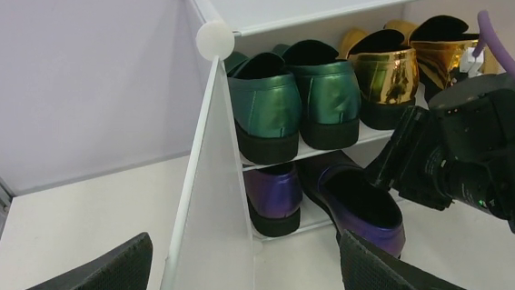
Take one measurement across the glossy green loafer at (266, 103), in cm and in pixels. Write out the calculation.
True size ≈ 13.9 cm
Opposite edges: (258, 54), (276, 163)
Size in pixels = √((276 - 258)² + (163 - 54)²) = 110 px
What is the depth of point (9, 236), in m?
0.646
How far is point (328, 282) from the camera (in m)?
0.504
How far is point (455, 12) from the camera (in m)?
0.500
